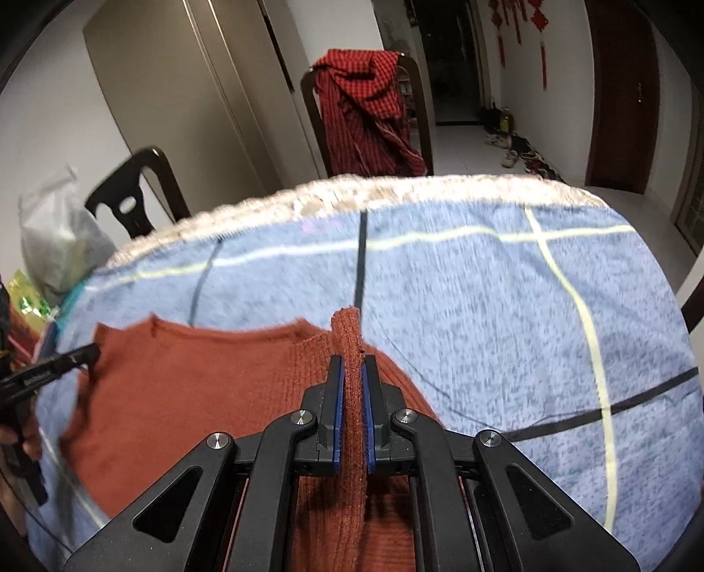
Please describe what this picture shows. The picture shows a black gripper pinching a rust-coloured knitted garment on a table covered with a blue cloth, with chairs and a hallway in the background.
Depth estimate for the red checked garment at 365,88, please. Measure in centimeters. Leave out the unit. 65.2
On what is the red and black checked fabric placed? The red and black checked fabric is draped over the back of a chair.
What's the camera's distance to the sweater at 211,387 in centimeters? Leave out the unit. 17.1
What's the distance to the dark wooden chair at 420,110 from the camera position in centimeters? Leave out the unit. 72.5
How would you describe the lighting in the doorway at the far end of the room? Dark and dimly lit.
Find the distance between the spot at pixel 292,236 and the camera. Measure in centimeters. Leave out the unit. 24.6
